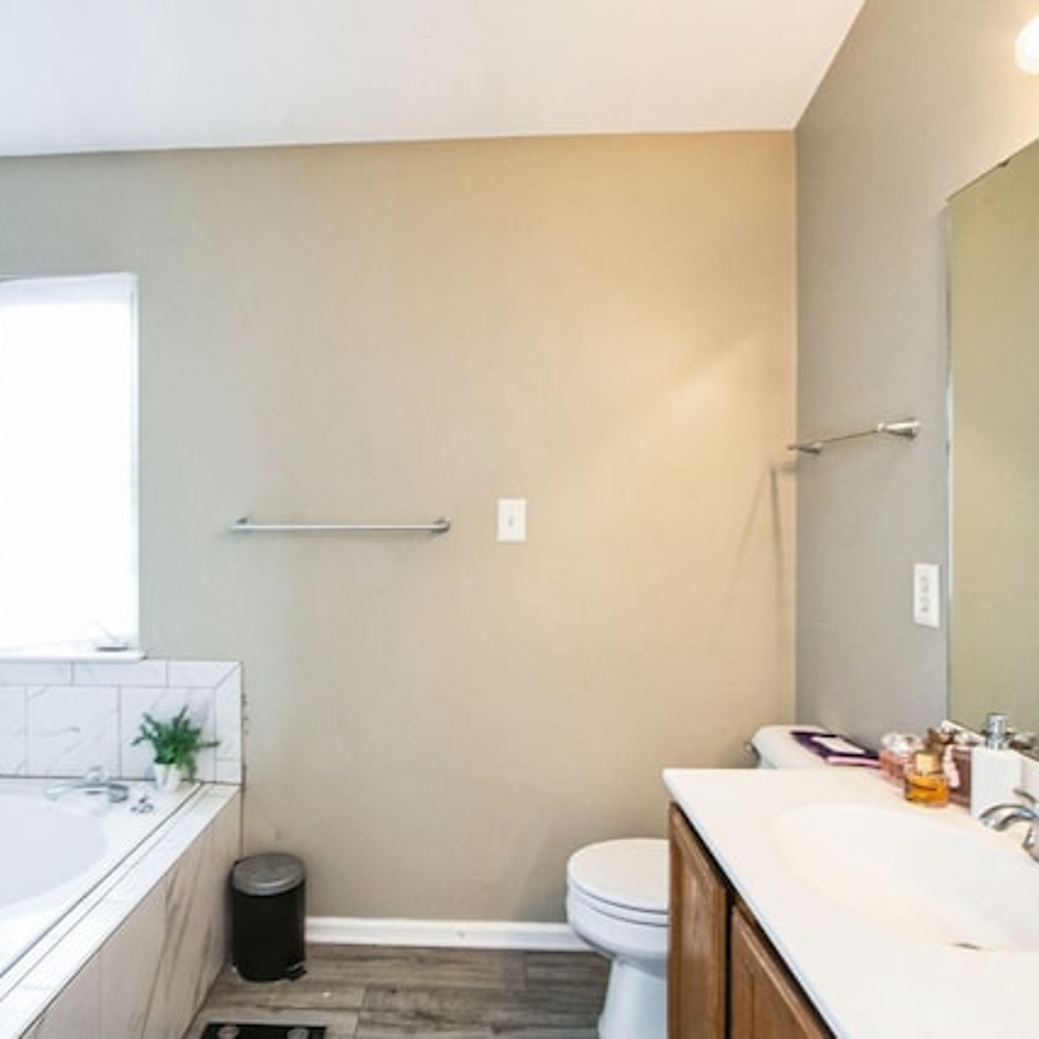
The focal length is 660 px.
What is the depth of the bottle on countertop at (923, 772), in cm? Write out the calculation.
Endpoints: (932, 728), (935, 806)
Physical size ≈ 14.4 cm
Apparent size = sqrt((935 - 932)^2 + (806 - 728)^2) = 78 px
Depth = focal length * physical size / apparent size = 660 * 14.4 / 78 = 121.8 cm
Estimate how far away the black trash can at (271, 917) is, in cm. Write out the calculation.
Endpoints: (267, 851), (266, 982)
Physical size ≈ 37.8 cm
Apparent size = sqrt((267 - 266)^2 + (982 - 851)^2) = 131 px
Depth = focal length * physical size / apparent size = 660 * 37.8 / 131 = 190.4 cm
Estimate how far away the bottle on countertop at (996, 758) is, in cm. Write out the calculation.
Endpoints: (996, 713), (994, 806)
Physical size ≈ 15.7 cm
Apparent size = sqrt((996 - 994)^2 + (806 - 713)^2) = 93 px
Depth = focal length * physical size / apparent size = 660 * 15.7 / 93 = 111.4 cm
